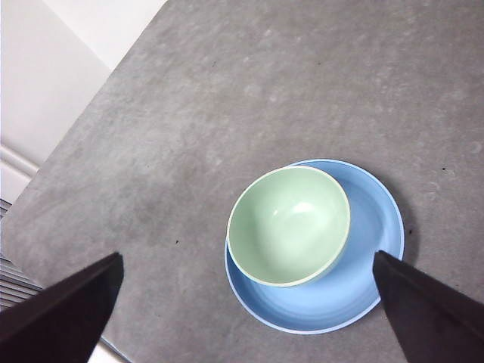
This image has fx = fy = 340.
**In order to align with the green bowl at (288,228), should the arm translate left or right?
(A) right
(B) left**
A

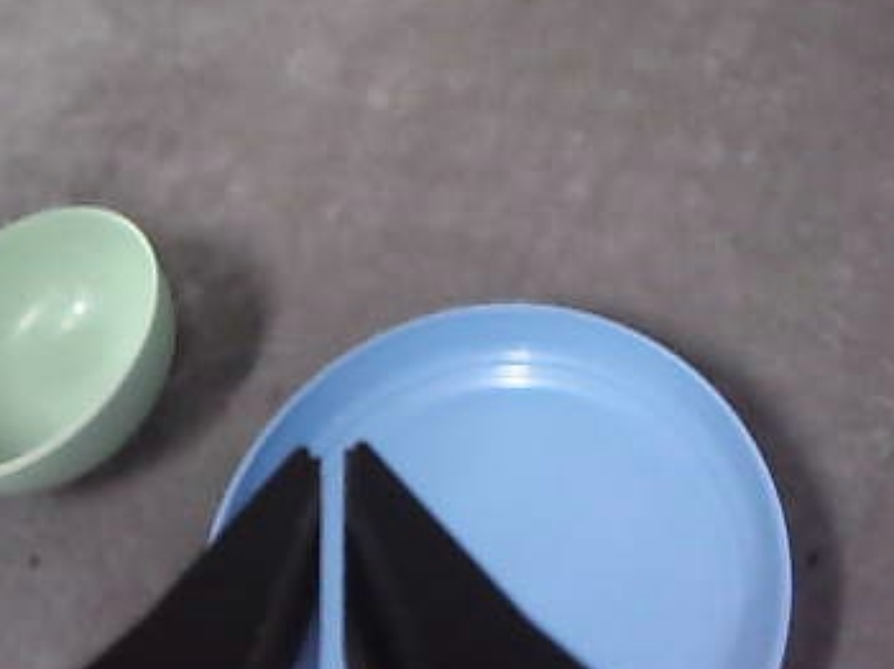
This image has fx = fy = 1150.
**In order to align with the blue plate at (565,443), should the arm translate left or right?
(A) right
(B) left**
A

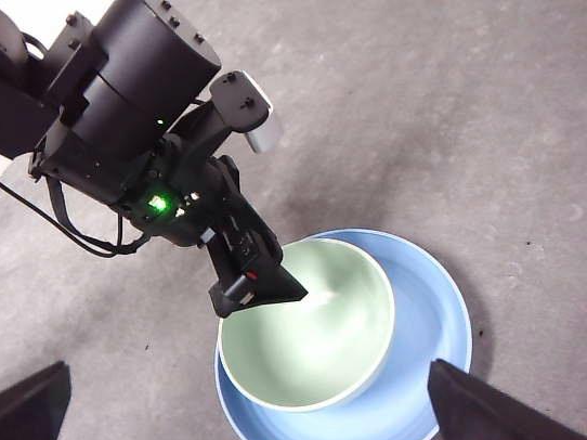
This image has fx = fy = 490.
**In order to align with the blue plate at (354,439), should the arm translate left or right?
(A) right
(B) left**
A

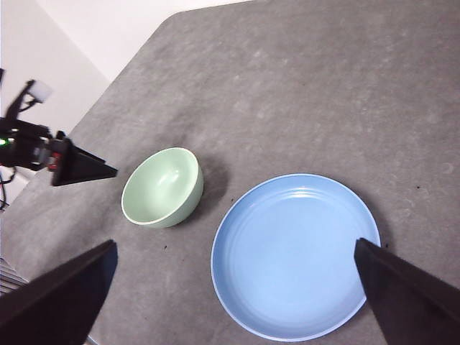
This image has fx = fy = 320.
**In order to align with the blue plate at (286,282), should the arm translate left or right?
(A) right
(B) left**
A

